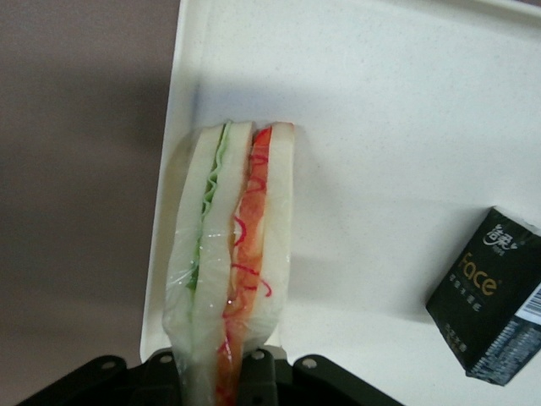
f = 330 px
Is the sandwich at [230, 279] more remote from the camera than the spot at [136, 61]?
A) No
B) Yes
A

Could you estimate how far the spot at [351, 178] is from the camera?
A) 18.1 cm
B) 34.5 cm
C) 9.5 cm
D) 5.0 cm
A

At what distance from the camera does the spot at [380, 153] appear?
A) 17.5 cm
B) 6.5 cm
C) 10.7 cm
A

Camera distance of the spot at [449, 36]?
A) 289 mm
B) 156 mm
B

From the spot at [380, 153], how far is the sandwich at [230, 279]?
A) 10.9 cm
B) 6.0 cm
A

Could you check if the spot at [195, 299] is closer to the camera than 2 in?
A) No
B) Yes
A

